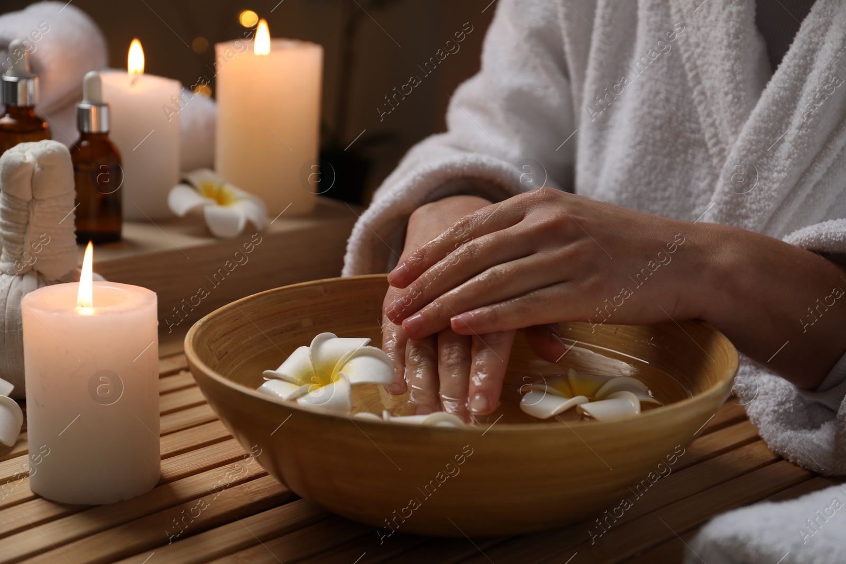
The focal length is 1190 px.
> Can you estimate how long the bottle dropper cap at (92, 105) is?
4.2cm
> How long is the lit candle at (92, 390) at its longest point?
13.0cm
> Let's figure out how wide the lit candle at (92, 390) is.
6.5cm
> How broad is the bottle dropper cap at (92, 105)?
2.2cm
